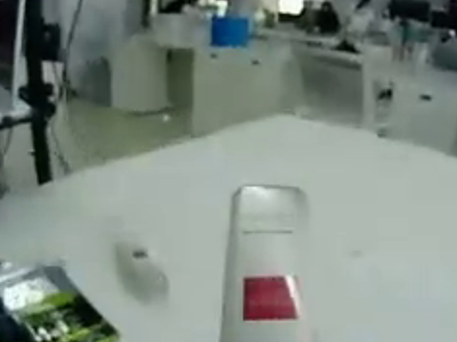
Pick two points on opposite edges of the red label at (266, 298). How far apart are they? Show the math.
Real size ~ 1.5 cm
Edge pixels: (244, 298), (294, 298)
Size in the image = 294 - 244 = 50 px
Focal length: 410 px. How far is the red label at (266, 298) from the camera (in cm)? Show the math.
Distance = focal length * real size / size in the image = 410 * 1.5 / 50 = 12.3 cm
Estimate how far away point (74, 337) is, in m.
0.322
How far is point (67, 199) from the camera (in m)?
0.570
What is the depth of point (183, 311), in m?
0.383
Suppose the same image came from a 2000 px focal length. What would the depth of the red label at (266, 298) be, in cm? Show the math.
Distance = focal length * real size / size in the image = 2000 * 1.5 / 50 = 60.0 cm
